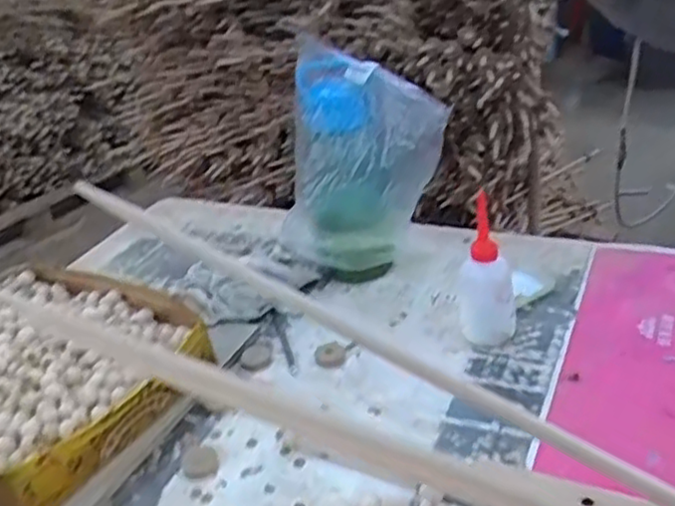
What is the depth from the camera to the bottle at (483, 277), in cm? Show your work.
Edge pixels: (480, 190), (493, 346)
True size across the line of sight: about 17.4 cm
Size in pixels = sqrt((493 - 480)^2 + (346 - 190)^2) = 157 px
Focal length: about 700 px
Distance = focal length * true size / size in pixels = 700 * 17.4 / 157 = 77.6 cm
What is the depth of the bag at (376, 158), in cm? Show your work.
Edge pixels: (379, 66), (298, 256)
True size across the line of sight: about 25.6 cm
Size in pixels = sqrt((379 - 298)^2 + (256 - 66)^2) = 207 px
Distance = focal length * true size / size in pixels = 700 * 25.6 / 207 = 86.6 cm
